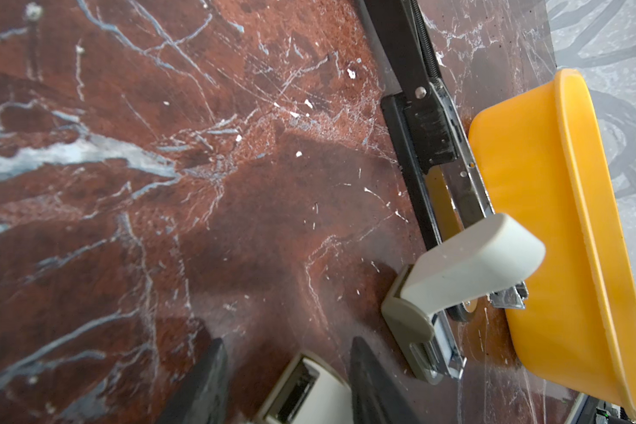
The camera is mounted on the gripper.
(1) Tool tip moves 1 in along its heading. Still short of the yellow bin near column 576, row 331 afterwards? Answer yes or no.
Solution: yes
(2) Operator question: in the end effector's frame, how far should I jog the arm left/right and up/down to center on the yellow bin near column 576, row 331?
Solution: right 20.5 cm / down 8.7 cm
